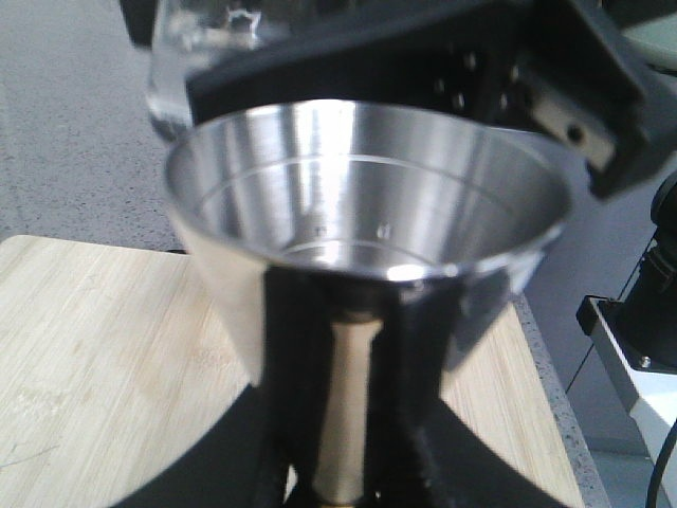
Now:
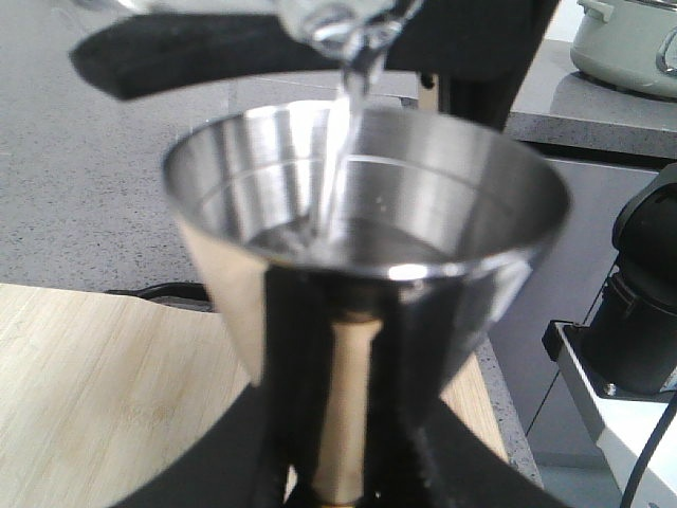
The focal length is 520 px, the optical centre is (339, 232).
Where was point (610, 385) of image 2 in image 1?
[645, 358]
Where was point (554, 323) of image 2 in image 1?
[589, 298]
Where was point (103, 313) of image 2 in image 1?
[167, 270]
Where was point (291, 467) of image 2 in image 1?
on the gripper
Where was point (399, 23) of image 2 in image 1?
out of view
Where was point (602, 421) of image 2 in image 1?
[636, 392]
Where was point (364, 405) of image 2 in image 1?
on the gripper
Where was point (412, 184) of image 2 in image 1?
moved
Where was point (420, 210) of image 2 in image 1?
moved
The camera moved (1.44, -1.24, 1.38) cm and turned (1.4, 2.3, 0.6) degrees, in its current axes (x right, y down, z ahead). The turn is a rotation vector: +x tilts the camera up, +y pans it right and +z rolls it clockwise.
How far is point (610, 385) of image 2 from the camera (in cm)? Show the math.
Match in image 1: (645, 358)
Lens distortion: small
Without the rotation = (645, 358) rotated by (-1.4, -2.3, -0.6) degrees = (621, 365)
Parallax in y = 365 - 385 = -20 px
Pixels from centre = 365 - 232 = 133 px
Depth = (focal length * move down - pixels from centre * move ahead) / parallax = (520 * (-1.24) - 133 * 1.38) / (-20) = (-644.8 - 183.54) / (-20) = -828.34 / (-20) = 41.4 cm
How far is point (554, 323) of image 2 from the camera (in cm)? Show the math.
Match in image 1: (589, 298)
Lens distortion: small
Without the rotation = (589, 298) rotated by (-1.4, -2.3, -0.6) degrees = (565, 307)
Parallax in y = 307 - 323 = -16 px
Pixels from centre = 307 - 232 = 75 px
Depth = (focal length * move down - pixels from centre * move ahead) / parallax = (520 * (-1.24) - 75 * 1.38) / (-16) = (-644.8 - 103.5) / (-16) = -748.3 / (-16) = 46.8 cm
